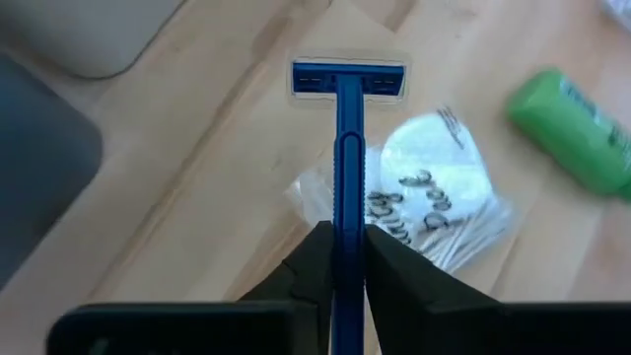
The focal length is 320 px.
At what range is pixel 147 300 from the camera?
159 millimetres

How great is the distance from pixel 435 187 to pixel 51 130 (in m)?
0.17

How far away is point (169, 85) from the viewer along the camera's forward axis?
173mm

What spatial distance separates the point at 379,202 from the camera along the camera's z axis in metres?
0.17

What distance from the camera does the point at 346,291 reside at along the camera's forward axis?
0.303 ft

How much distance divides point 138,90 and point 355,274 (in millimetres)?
152

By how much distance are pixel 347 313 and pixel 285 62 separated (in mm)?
145

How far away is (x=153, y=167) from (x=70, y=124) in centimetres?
4.0

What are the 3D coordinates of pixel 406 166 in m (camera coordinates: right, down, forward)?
(0.046, -0.007, 0.168)

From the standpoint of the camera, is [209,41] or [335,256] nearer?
[335,256]

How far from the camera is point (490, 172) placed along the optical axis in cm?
19.8

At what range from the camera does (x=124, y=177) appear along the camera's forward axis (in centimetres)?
16.4

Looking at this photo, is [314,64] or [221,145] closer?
[314,64]

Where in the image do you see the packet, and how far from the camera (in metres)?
(424,201), 0.164 metres

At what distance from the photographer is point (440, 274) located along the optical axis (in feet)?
0.23

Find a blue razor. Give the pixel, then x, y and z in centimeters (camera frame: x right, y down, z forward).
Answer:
(339, 128), at (0.7, -1.7, 10.6)

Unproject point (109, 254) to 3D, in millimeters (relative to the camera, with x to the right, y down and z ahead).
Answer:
(-104, 37, 158)

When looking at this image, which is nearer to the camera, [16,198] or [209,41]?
[16,198]

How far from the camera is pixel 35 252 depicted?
6.03 inches
